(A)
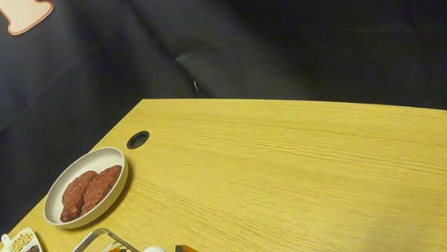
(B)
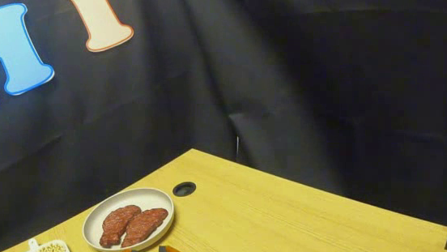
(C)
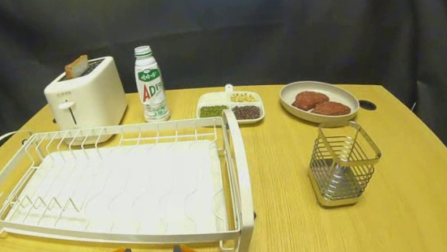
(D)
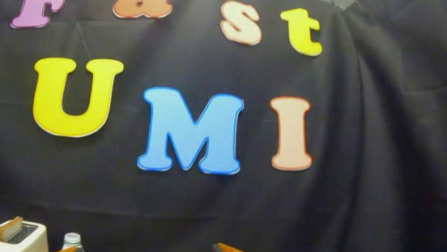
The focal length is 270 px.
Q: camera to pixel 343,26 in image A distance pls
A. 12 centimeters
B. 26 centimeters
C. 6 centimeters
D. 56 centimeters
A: D. 56 centimeters
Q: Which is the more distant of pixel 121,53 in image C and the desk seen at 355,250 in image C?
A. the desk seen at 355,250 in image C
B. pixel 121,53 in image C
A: B. pixel 121,53 in image C
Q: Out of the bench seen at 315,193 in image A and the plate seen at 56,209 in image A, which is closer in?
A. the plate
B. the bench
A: B. the bench
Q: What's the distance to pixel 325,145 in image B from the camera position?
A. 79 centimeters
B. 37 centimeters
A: A. 79 centimeters
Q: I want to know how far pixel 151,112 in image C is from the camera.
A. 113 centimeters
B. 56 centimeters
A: B. 56 centimeters
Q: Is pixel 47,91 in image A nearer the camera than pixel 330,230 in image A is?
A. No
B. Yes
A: A. No
